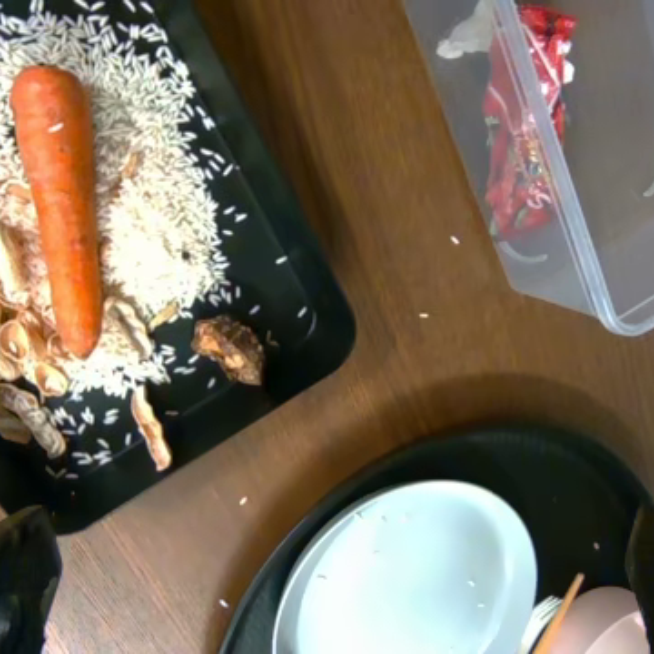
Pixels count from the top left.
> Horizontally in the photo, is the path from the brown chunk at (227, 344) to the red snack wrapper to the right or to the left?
right
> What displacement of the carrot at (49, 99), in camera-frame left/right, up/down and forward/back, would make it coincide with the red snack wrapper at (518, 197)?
right 8.5 in / down 1.1 in / forward 2.3 in
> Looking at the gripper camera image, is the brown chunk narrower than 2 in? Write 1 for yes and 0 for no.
1
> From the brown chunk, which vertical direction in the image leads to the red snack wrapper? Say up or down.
up
